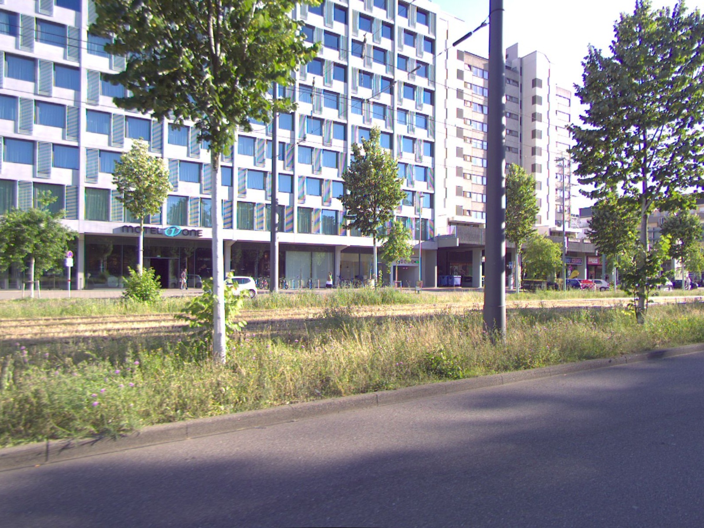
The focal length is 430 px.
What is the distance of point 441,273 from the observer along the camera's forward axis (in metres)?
52.7

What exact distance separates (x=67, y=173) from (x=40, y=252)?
9174 mm

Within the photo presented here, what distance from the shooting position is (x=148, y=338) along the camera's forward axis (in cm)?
686

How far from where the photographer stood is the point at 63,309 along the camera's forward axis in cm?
1229

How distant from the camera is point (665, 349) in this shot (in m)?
8.15

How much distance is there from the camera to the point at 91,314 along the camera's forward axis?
1136cm

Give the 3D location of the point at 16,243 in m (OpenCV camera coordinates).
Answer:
(-18.84, -1.12, 23.69)

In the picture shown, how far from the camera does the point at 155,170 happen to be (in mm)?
15201

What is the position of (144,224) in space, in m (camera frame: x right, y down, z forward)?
(-16.26, -3.01, 33.47)

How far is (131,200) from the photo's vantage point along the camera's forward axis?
608 inches

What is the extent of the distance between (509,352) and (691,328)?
6104 millimetres

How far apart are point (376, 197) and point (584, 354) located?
43.9 feet

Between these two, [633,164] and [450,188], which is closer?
[633,164]

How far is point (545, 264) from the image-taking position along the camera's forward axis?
49.5 m

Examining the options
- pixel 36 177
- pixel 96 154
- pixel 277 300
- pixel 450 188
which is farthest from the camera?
pixel 450 188

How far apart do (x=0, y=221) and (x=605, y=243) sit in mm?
37276

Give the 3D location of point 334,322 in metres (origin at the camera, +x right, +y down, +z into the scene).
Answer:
(-0.33, 1.06, 8.10)

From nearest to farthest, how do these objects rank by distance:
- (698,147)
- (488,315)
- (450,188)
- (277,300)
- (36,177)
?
1. (488,315)
2. (698,147)
3. (277,300)
4. (36,177)
5. (450,188)

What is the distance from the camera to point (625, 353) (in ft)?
24.3

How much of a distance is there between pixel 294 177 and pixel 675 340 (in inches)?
1379

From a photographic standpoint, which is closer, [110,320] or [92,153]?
[110,320]

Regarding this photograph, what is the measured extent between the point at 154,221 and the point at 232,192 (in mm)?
6904

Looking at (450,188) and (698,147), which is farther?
(450,188)
